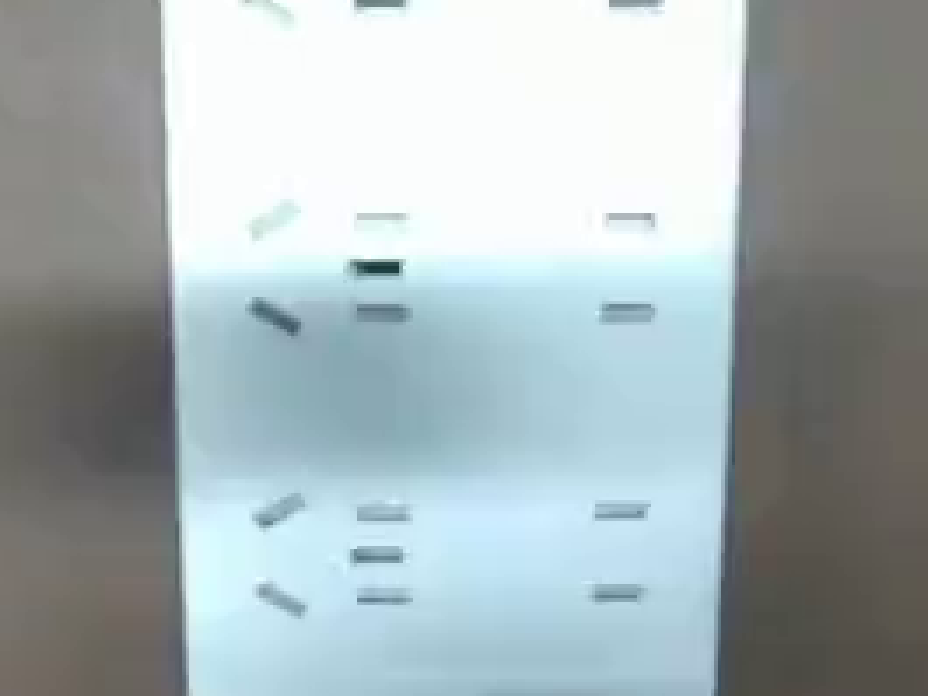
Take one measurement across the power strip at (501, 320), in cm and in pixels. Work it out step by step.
True span ≈ 8.0 cm
Edges: (173, 320), (730, 320)
Span in the image = 730 − 173 = 557 px
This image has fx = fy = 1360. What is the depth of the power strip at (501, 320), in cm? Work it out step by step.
Depth = focal length × true span / span in the image = 1360 × 8.0 / 557 = 19.5 cm
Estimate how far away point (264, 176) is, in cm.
18.9
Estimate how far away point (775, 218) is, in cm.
21.0
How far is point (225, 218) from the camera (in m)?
0.190
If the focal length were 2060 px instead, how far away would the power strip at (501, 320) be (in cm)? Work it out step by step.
Depth = focal length × true span / span in the image = 2060 × 8.0 / 557 = 29.6 cm
